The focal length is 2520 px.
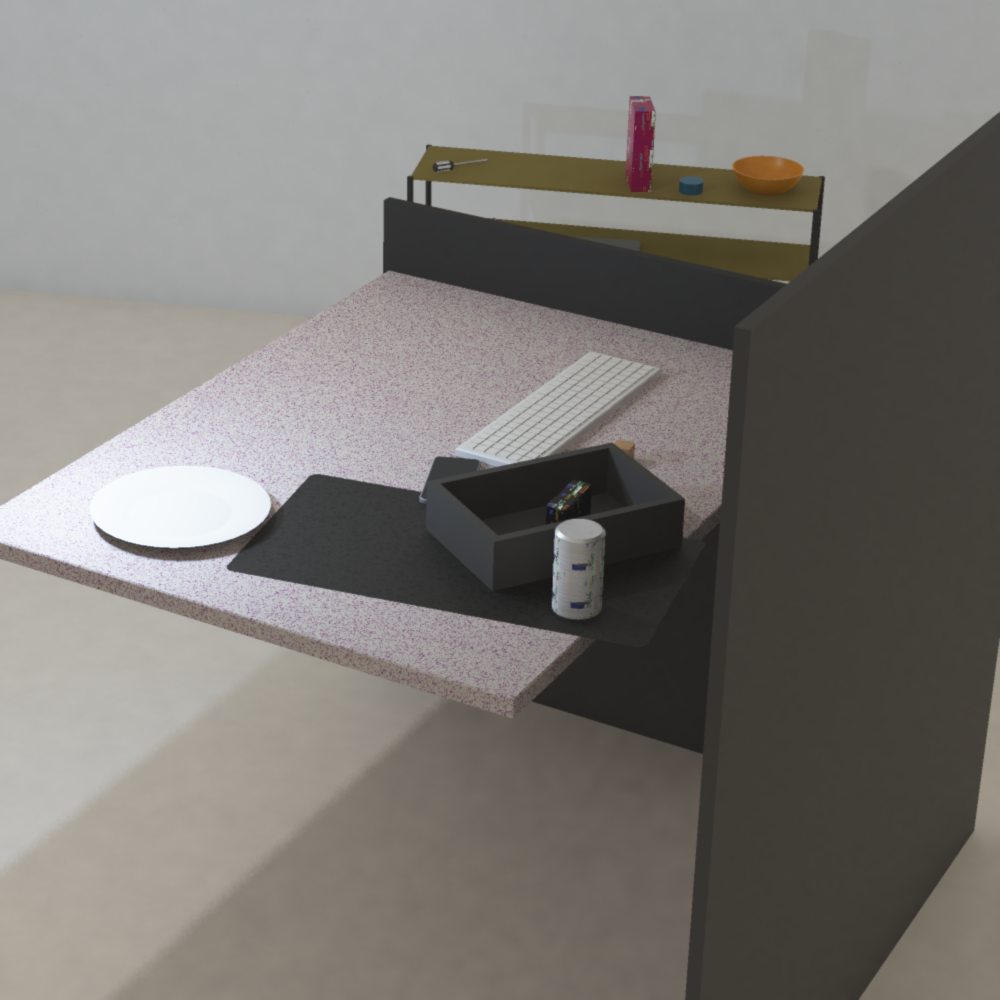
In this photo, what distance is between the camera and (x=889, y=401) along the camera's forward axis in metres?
3.286

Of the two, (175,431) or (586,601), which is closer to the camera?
(586,601)

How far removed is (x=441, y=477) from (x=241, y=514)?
12.19 inches

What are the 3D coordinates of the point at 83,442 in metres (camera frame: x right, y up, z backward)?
(-0.921, 0.127, -5.581)

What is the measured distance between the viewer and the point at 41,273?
20.758 feet

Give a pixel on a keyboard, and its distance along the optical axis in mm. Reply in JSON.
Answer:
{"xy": [560, 410], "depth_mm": 3886}

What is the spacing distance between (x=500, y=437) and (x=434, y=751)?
2.927 ft

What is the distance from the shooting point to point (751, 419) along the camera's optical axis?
2.838 meters

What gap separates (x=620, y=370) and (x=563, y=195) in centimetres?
204.5

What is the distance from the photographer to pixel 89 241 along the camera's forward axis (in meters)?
6.265

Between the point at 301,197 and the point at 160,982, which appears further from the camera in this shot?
the point at 301,197

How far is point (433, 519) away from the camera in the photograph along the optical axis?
11.570 ft

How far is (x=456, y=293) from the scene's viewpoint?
14.244 ft

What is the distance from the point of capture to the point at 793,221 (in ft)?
19.478

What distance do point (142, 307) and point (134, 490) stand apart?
8.941ft

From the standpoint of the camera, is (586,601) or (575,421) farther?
(575,421)

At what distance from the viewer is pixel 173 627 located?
4.861 metres

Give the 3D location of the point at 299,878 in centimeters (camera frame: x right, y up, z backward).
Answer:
(-32.9, -62.1, -413.8)
